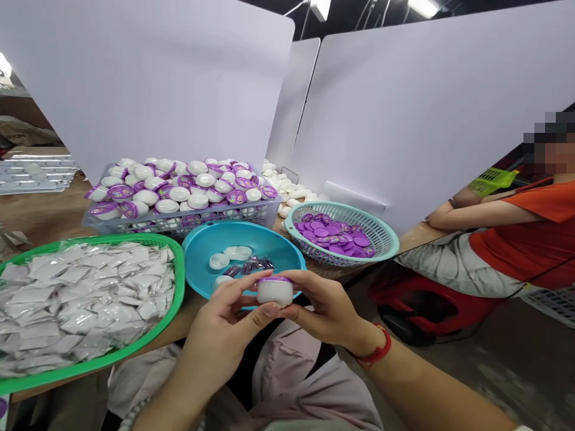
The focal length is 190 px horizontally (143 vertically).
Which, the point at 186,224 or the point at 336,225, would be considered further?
the point at 336,225

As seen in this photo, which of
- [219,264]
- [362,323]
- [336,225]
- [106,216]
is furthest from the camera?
[336,225]

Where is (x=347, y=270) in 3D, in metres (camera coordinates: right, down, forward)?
(0.154, 0.188, 0.506)

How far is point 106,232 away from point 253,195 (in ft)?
1.038

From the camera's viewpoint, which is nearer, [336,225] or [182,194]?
[182,194]

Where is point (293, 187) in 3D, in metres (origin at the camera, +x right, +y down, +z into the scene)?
(0.021, -0.152, 0.785)

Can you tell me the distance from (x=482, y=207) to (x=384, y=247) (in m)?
0.480

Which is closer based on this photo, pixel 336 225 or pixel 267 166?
pixel 336 225

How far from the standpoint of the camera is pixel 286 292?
0.204 m

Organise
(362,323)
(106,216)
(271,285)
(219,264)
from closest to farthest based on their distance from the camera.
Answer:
(271,285) → (362,323) → (106,216) → (219,264)

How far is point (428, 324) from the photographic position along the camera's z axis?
107.8 centimetres

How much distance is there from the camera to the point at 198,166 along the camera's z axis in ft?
1.327

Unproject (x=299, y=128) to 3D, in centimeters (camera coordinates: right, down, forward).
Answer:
(4.7, -45.9, 76.9)

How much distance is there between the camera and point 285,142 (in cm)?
80.9

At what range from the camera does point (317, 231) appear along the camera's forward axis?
0.617 m

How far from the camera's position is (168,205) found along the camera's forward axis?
0.365 metres

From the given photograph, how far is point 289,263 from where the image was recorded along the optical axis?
447 mm

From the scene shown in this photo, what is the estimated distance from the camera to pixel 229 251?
0.439 meters

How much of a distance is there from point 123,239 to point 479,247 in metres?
1.235

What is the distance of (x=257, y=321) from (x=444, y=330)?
4.599 ft

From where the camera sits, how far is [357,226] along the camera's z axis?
2.152 ft

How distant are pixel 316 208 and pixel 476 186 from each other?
1.054 meters

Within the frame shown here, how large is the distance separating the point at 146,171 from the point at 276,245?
0.366 meters
